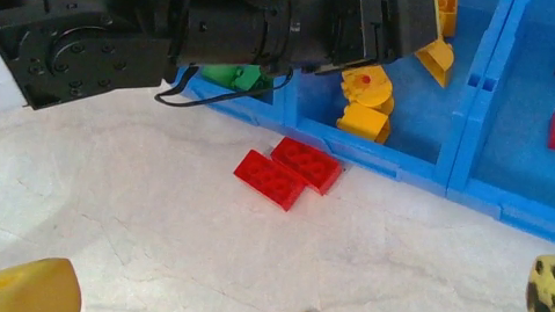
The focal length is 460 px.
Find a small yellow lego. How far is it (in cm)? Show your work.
Pixel: (437, 56)
Edge pixels: (428, 71), (452, 51)
Size in pixels = sqrt((452 - 428)^2 + (71 - 51)^2) = 31 px
Actual size ≈ 3.1 cm
Distance from the camera = focal length * actual size / size in pixels = 460 * 3.1 / 31 = 46.0 cm
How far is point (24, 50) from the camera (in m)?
0.204
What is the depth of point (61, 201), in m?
0.510
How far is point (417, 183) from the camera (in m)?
0.391
